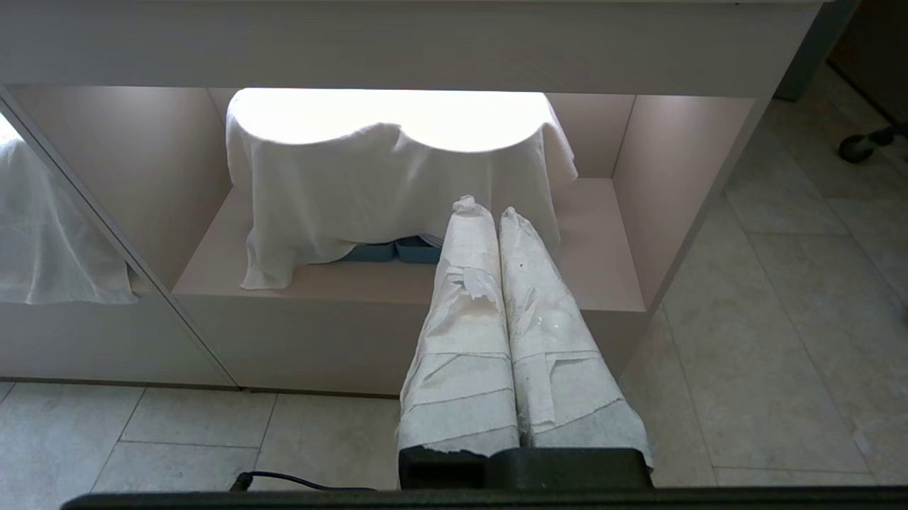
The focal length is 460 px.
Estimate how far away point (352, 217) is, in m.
0.749
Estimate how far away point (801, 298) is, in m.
1.271
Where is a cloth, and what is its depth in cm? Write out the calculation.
Position in the image: (355, 160)
Edge pixels: (251, 189), (572, 154)
Apparent span = sqrt((572 - 251)^2 + (189 - 154)^2) = 323 px
Actual span ≈ 51.4 cm
Depth = focal length * actual span / apparent span = 460 * 51.4 / 323 = 73.2 cm
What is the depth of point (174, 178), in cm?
79.3
